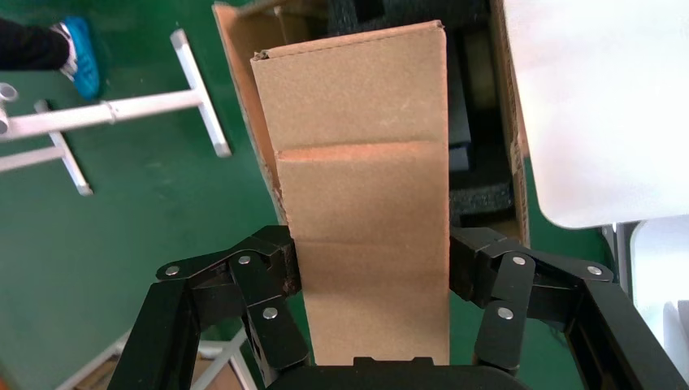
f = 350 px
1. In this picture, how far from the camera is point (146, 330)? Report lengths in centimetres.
~8.9 cm
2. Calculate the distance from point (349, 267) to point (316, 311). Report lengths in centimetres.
~2.7 cm
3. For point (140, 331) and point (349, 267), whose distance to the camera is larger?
point (349, 267)
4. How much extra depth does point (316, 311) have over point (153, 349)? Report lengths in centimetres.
~6.1 cm
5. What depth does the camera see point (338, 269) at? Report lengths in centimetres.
~13.3 cm
